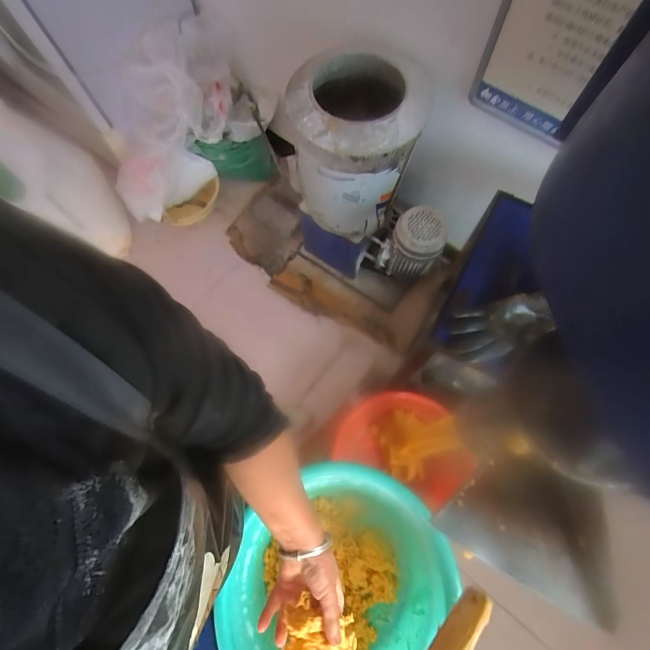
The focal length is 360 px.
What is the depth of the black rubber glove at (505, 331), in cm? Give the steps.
Edge pixels: (444, 345), (551, 313)
Physical span: about 21.6 cm
Span in the image = sqrt((551 - 444)^2 + (345 - 313)^2) = 112 px
Distance from the camera = focal length * physical span / span in the image = 360 * 21.6 / 112 = 69.4 cm
